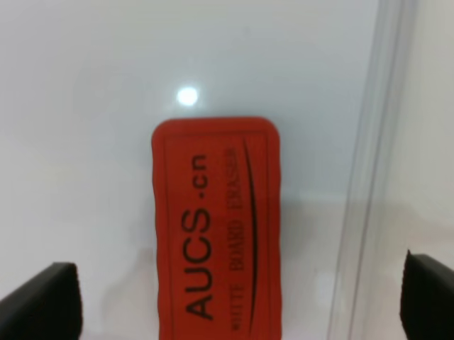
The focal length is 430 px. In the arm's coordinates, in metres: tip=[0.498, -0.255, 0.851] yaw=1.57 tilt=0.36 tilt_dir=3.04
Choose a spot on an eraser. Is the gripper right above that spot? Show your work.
Eraser: pixel (216, 169)
Going straight down, the gripper lands at: (221, 227)
Offset right in the picture ≈ -0.002 m
Offset up in the picture ≈ 0.027 m
Picture right, in the arm's axes = (cos(yaw), sin(yaw)) = (cos(1.57), sin(1.57)) = (0.001, 1.000)
Picture up, in the arm's axes = (-sin(yaw), cos(yaw)) = (-1.000, 0.001)
Move = offset right × picture right + offset up × picture up = -0.002 × (0.001, 1.000) + 0.027 × (-1.000, 0.001) = (-0.027, -0.002) m
Target = tip + move = (0.498, -0.255) + (-0.027, -0.002) = (0.471, -0.257) m
Distance to move = √((-0.027)² + (-0.002)²) = 0.027 m
Lined up (within 0.02 m)? 0.027 ≥ 0.02, so no
